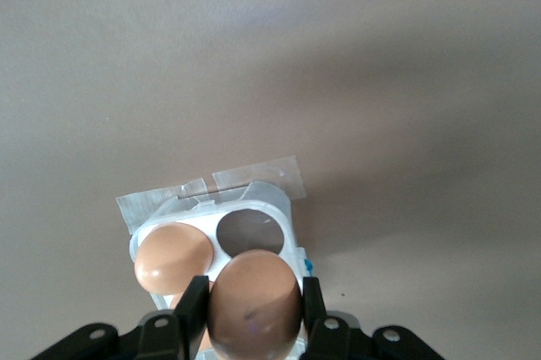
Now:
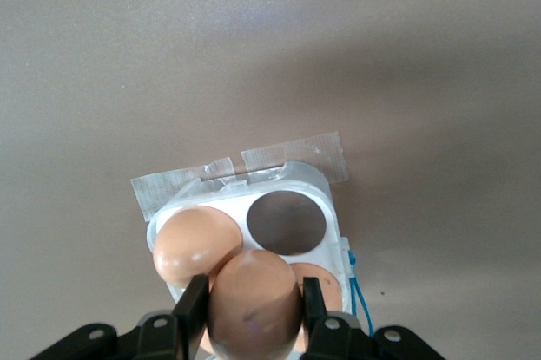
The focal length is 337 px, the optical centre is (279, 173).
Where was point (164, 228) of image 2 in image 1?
[145, 242]
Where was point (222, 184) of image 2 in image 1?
[196, 202]
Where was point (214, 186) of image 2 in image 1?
[190, 203]
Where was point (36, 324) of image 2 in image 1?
[32, 327]
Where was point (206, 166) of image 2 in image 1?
[182, 186]
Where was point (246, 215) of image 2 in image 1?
[215, 230]
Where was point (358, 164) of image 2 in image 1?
[314, 183]
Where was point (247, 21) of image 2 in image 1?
[212, 63]
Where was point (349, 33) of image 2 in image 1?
[300, 73]
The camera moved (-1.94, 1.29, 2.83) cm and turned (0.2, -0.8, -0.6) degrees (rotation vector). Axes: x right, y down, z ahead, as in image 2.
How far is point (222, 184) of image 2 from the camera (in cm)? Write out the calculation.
Same point in image 1: (196, 202)
Lens distortion: small
Corrected for the turn = (196, 202) rotated by (-0.2, 0.8, 0.6) degrees = (201, 202)
Disparity in x = 201 − 222 = -21 px
Pixels from centre = 201 − 279 = -78 px
Depth = (focal length × move right − pixels from centre × move ahead) / disparity = (337 × (-1.94) − (-78) × 2.83) / (-21) = (-653.78 − (-220.74)) / (-21) = -433.04 / (-21) = 20.6 cm
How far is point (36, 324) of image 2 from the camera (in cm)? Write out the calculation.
Same point in image 1: (32, 327)
Lens distortion: small
Corrected for the turn = (32, 327) rotated by (-0.2, 0.8, 0.6) degrees = (37, 324)
Disparity in x = 37 − 36 = 1 px, too small to triangulate
Estimated depth ≈ 27.1 cm
